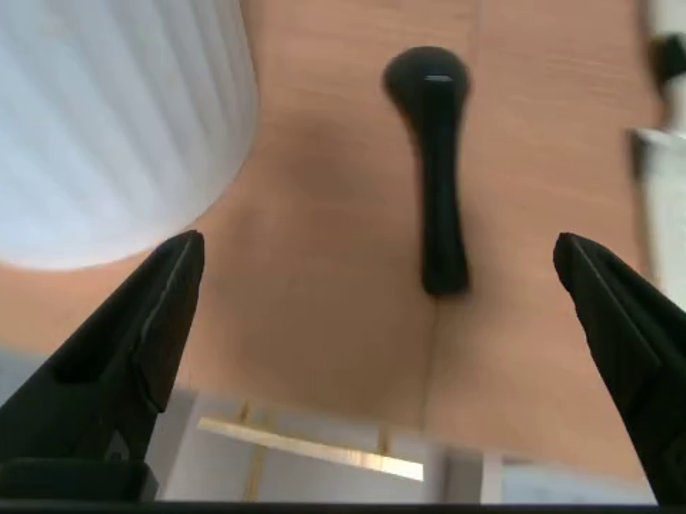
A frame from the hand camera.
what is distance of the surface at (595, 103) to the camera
About 27.8 centimetres.
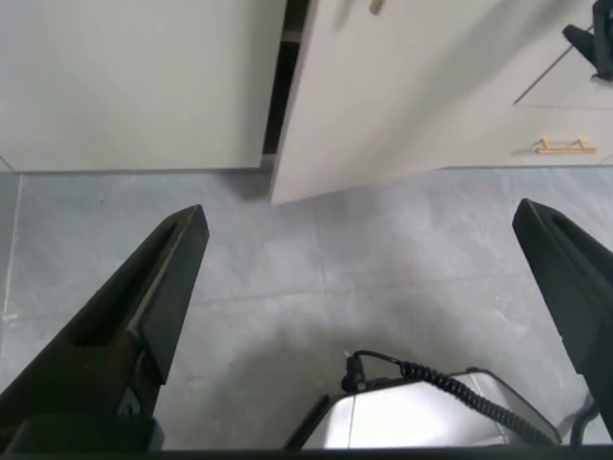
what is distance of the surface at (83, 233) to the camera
About 78.4 centimetres.
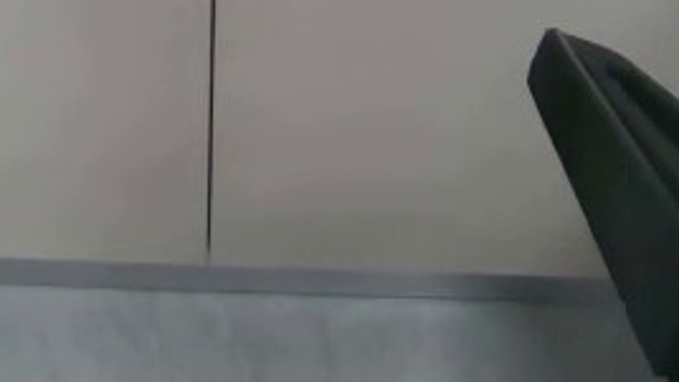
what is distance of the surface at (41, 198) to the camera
About 67.5 centimetres.
